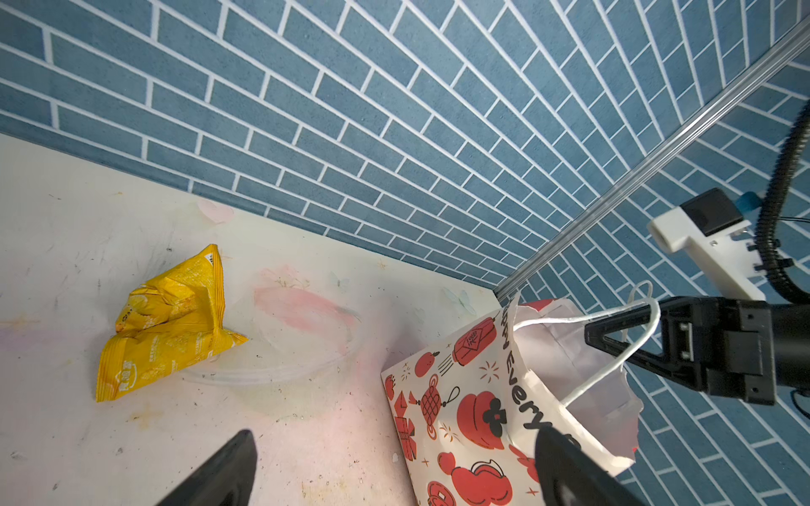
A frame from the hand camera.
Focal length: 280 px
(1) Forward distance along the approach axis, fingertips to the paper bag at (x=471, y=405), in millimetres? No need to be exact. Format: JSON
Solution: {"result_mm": 135}
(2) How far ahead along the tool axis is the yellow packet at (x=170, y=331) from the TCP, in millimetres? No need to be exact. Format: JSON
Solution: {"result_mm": 174}
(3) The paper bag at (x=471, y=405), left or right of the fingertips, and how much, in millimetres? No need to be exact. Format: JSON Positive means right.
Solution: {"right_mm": 78}
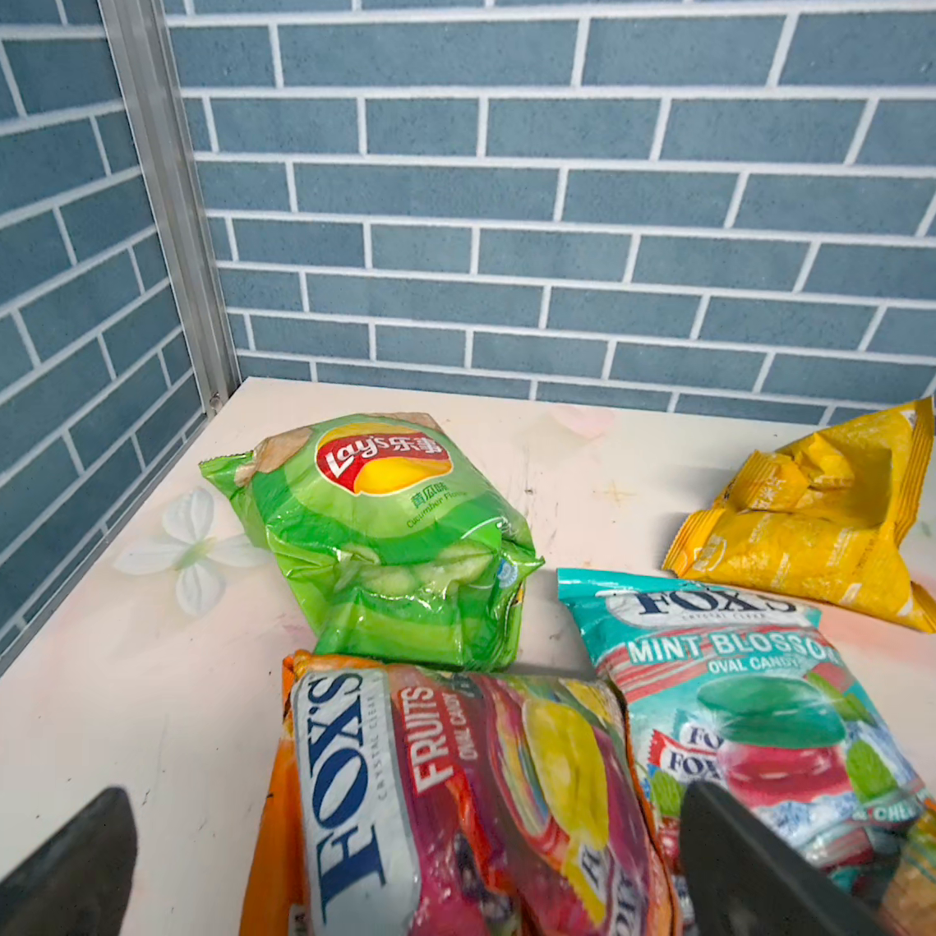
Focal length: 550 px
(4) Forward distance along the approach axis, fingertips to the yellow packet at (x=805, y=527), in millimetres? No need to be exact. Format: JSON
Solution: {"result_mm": 186}
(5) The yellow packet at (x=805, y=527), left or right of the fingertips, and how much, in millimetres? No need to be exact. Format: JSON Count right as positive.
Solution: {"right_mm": 213}
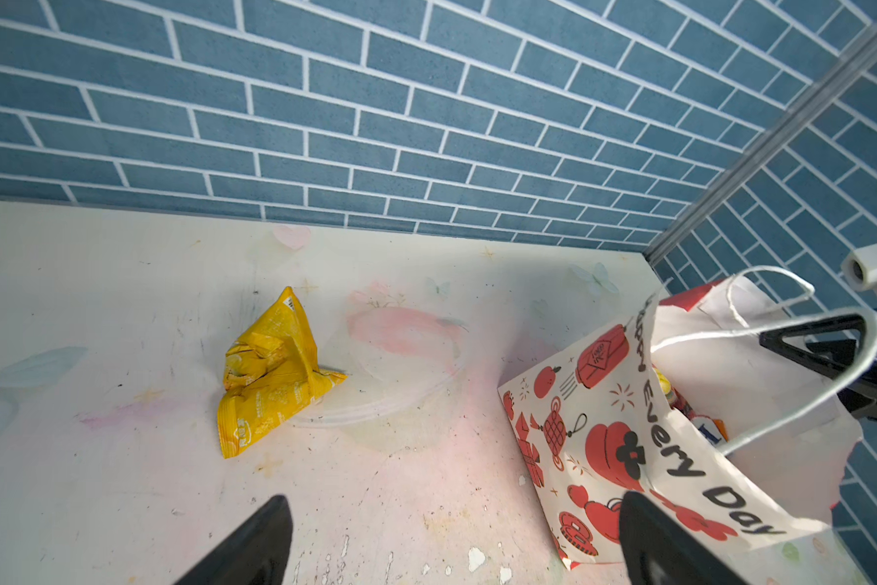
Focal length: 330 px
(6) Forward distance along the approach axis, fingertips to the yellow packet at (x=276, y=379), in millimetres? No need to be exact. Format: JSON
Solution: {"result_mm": 216}
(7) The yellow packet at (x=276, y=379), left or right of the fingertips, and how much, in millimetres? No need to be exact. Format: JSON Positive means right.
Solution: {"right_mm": -176}
